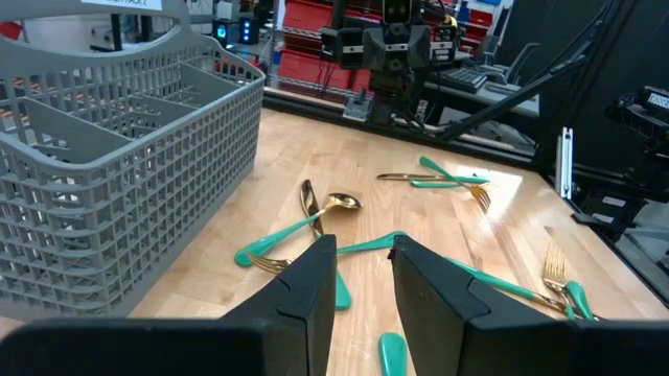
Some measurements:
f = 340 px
To line up with the teal handle at pixel (391, 341), the gripper must shift right.
Measured from the fingertips, the green handle at pixel (575, 288) is 38.8 cm away.
Lining my fingers up with the basket at pixel (129, 125) takes a sideways move of 23.0 cm left.
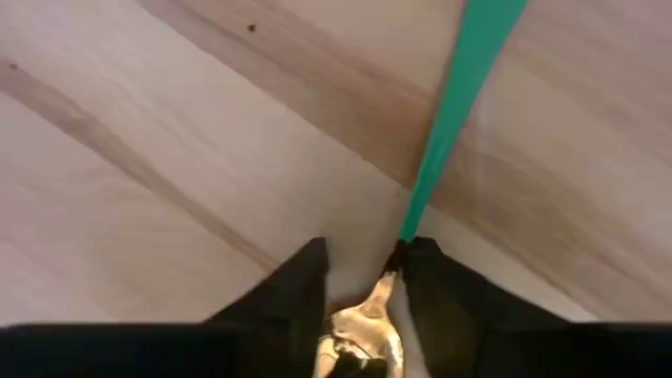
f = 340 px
To line up with the teal handle, the gripper must shift right.
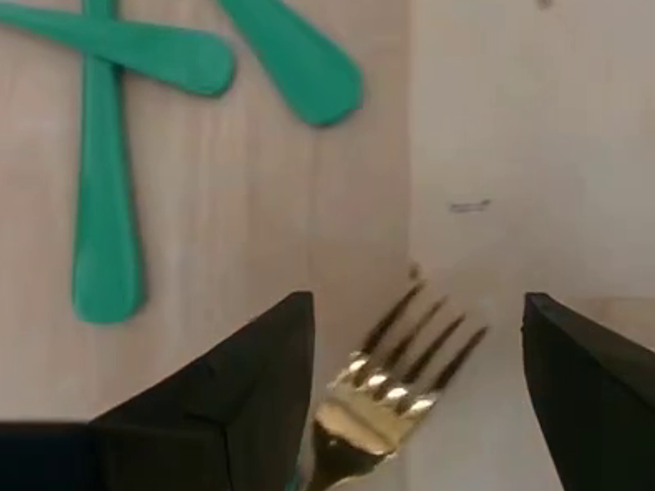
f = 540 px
To line up with the green handle at pixel (314, 72), the gripper must shift left.
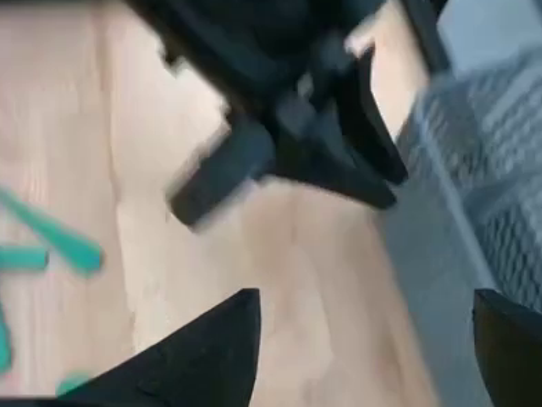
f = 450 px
To line up with the green handle at pixel (11, 257), the gripper must shift left.
